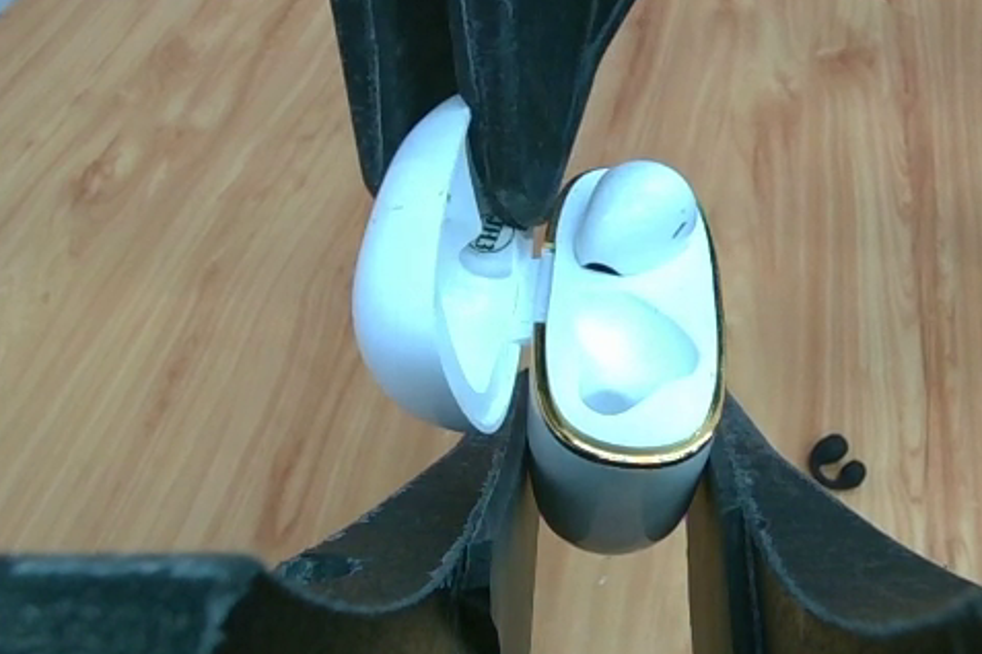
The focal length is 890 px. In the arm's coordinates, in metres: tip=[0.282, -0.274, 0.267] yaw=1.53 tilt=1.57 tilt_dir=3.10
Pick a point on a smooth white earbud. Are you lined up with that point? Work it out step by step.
Smooth white earbud: pixel (639, 219)
Where the gripper would land if lowered straight down: (619, 394)
Offset right in the picture ≈ 0.004 m
Offset up in the picture ≈ -0.002 m
Picture right, in the arm's axes = (cos(yaw), sin(yaw)) = (cos(1.53), sin(1.53)) = (0.041, 0.999)
Picture up, in the arm's axes = (-sin(yaw), cos(yaw)) = (-0.999, 0.041)
Move = offset right × picture right + offset up × picture up = 0.004 × (0.041, 0.999) + (-0.002) × (-0.999, 0.041) = (0.002, 0.004) m
Target = tip + move = (0.282, -0.274) + (0.002, 0.004) = (0.284, -0.270) m
Length of the move = √(0.002² + 0.004²) = 0.004 m
Lined up (within 0.02 m)? 0.004 < 0.02, so yes
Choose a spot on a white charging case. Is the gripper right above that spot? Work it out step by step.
White charging case: pixel (462, 291)
Where the gripper would land if lowered straight down: (619, 394)
Offset right in the picture ≈ -0.015 m
Offset up in the picture ≈ -0.018 m, ignoring height (the point only appears above the landing spot because of the viewpoint)
Picture right, in the arm's axes = (cos(yaw), sin(yaw)) = (cos(1.53), sin(1.53)) = (0.041, 0.999)
Picture up, in the arm's axes = (-sin(yaw), cos(yaw)) = (-0.999, 0.041)
Move = offset right × picture right + offset up × picture up = -0.015 × (0.041, 0.999) + (-0.018) × (-0.999, 0.041) = (0.017, -0.016) m
Target = tip + move = (0.282, -0.274) + (0.017, -0.016) = (0.299, -0.290) m
Length of the move = √(0.017² + (-0.016)²) = 0.023 m
Lined up (within 0.02 m)? 0.023 ≥ 0.02, so no
